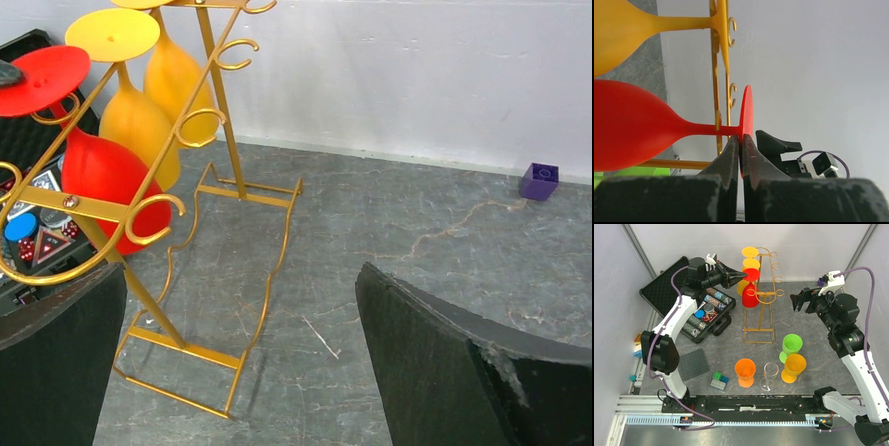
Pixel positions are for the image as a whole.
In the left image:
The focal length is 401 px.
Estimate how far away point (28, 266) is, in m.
0.566
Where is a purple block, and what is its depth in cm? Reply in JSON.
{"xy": [538, 180], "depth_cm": 53.7}
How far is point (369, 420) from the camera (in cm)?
44.3
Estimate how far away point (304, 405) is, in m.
0.462
